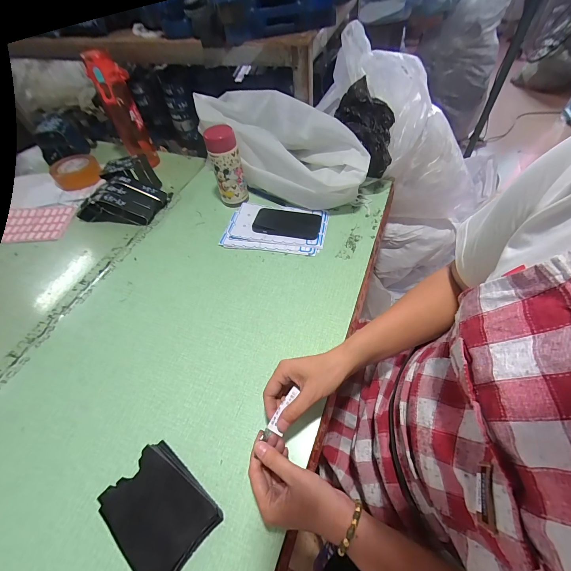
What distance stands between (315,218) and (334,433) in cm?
43.7

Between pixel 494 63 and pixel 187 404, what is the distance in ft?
7.694

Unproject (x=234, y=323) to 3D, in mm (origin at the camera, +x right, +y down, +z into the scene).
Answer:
(-91, 67, 507)

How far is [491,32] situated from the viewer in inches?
60.81

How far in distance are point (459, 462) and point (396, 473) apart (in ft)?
0.435

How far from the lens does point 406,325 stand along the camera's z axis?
38.2 cm

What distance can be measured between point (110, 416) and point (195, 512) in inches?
7.84

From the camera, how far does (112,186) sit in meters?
0.660

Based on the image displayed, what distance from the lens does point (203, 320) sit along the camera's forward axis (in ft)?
1.685

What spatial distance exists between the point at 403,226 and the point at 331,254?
37.0cm

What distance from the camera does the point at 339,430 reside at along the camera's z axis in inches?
19.78

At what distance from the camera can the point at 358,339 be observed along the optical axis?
1.227 feet

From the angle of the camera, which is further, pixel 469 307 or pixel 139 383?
pixel 139 383

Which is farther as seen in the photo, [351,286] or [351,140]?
[351,140]

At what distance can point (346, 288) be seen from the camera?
532 millimetres

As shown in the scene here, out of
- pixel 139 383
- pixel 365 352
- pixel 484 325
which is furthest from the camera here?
pixel 139 383

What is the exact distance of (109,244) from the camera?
0.655 m

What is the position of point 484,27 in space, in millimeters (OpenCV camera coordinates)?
(1044, -1356, 1491)

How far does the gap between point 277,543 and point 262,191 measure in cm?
65.8

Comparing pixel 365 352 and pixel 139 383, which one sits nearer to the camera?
pixel 365 352

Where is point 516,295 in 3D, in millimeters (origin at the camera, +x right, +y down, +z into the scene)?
(167, 8, 206)

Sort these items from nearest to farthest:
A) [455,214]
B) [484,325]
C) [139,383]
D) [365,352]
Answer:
[484,325]
[365,352]
[139,383]
[455,214]

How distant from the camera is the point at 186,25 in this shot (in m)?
0.610
